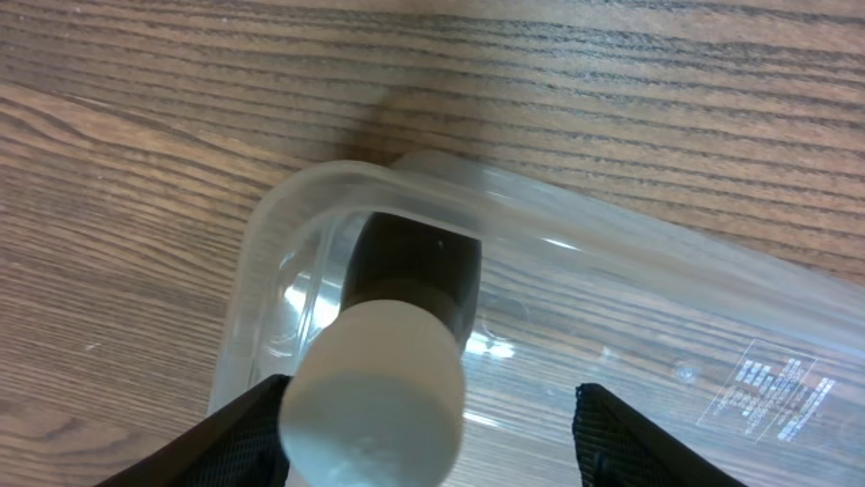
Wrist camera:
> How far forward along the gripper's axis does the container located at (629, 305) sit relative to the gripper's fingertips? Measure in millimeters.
83 mm
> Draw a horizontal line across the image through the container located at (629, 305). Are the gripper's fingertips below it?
yes
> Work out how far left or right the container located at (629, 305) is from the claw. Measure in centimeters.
right: 8.2 cm
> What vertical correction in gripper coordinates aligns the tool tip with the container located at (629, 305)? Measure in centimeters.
down: 3.1 cm
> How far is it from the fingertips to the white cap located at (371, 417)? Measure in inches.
1.2 in
